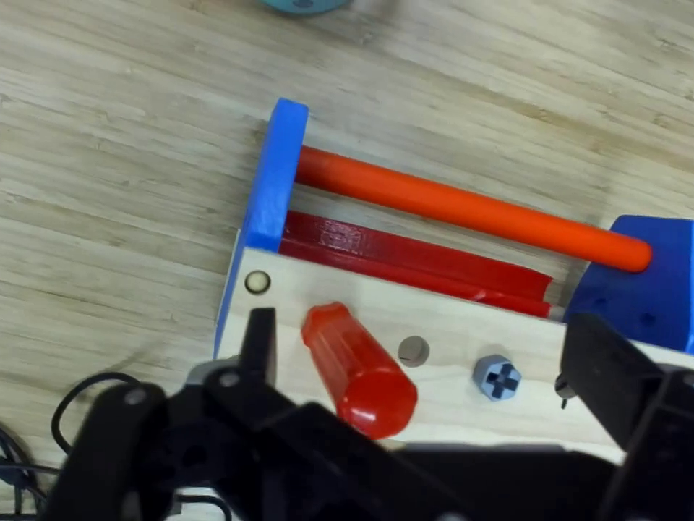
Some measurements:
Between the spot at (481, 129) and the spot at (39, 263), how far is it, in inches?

11.5 in.

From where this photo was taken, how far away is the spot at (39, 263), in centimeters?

31.2 cm.

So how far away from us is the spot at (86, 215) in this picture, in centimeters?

31.3 cm.

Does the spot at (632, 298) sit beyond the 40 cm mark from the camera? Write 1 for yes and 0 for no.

0

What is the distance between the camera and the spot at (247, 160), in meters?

0.328 m.

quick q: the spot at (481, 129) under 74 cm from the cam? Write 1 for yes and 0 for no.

1

